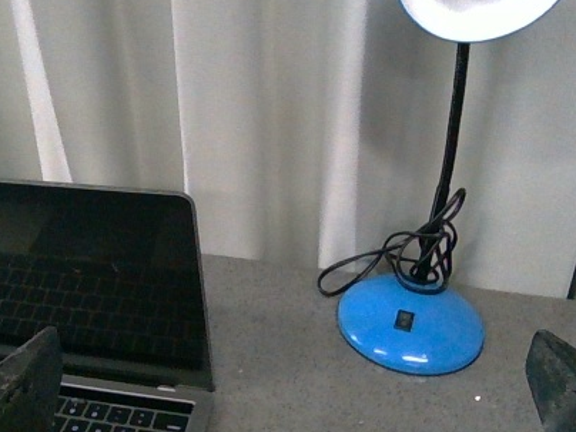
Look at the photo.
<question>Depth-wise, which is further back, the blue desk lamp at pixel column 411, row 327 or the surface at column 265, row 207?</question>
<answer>the surface at column 265, row 207</answer>
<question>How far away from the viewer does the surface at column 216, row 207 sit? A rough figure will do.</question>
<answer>641 mm</answer>
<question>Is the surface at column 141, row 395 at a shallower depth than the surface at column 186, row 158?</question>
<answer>yes</answer>
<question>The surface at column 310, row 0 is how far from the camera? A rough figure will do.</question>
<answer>544 mm</answer>
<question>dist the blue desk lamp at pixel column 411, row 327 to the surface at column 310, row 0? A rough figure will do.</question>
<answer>321 mm</answer>
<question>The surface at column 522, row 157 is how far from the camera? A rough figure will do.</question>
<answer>566 mm</answer>
